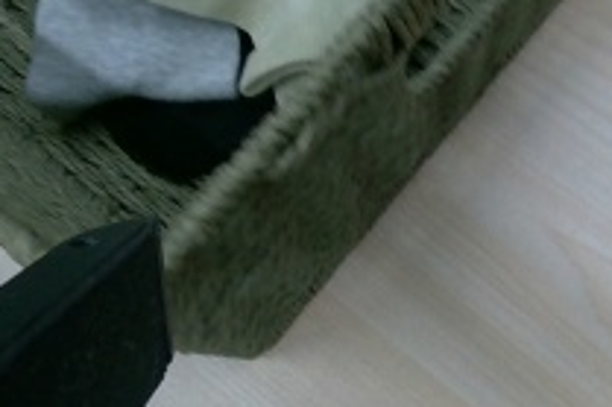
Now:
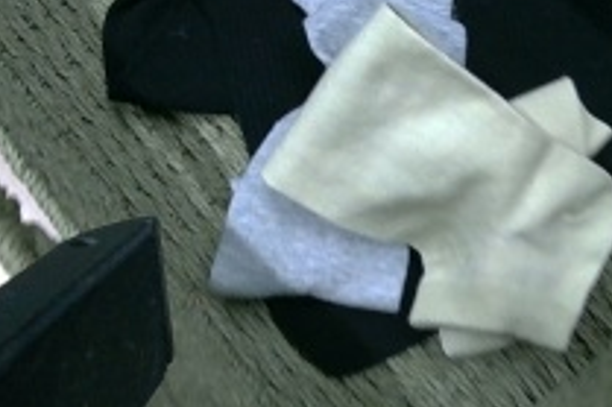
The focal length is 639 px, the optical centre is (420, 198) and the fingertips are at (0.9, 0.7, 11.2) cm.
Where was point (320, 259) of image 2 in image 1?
[140, 50]
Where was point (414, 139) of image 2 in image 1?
out of view
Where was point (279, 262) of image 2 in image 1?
[97, 60]
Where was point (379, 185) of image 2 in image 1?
out of view
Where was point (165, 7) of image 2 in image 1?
out of view
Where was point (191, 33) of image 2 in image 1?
out of view
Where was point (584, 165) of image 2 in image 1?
out of view
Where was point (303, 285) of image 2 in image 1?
[127, 81]
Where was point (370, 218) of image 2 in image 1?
out of view
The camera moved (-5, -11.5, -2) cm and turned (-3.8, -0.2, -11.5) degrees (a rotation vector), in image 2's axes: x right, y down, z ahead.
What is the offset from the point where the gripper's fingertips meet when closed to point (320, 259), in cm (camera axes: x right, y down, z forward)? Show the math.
Same point in image 1: (140, 50)
Lens distortion: small
Corrected for the turn = (140, 50) rotated by (3.8, 0.2, 11.5) degrees = (177, -49)
Disparity in y = -49 - 259 = -308 px
Pixels from centre = -49 - 198 = -247 px
Depth = (focal length * move down - pixels from centre * move ahead) / disparity = (639 * (-11.5) - (-247) * (-2)) / (-308) = (-7348.5 - 494) / (-308) = -7842.5 / (-308) = 25.5 cm
Right of the camera = (x - centre x) * depth / focal length = (320 - 420) * 25.5 / 639 = -4.0 cm
Down from the camera = (y - centre y) * depth / focal length = (259 - 198) * 25.5 / 639 = 2.4 cm
From the fingertips = (right, down, depth) - fingertips = (-4.0, 2.4, 25.5) - (0.9, 0.7, 11.2) = (-4.9, 1.7, 14.3) cm
If I closed now, would that point be between the fingertips? no
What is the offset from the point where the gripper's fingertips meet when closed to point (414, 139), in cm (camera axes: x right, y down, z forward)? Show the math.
Same point in image 1: out of view, so can't triangulate
Estimated depth: about 22.1 cm
Right of the camera = (x - centre x) * depth / focal length = (414 - 420) * 22.1 / 639 = -0.2 cm
Down from the camera = (y - centre y) * depth / focal length = (139 - 198) * 22.1 / 639 = -2.0 cm
From the fingertips = (right, down, depth) - fingertips = (-0.2, -2.0, 22.1) - (0.9, 0.7, 11.2) = (-1.1, -2.7, 10.9) cm
If I closed now, would that point be between the fingertips? no
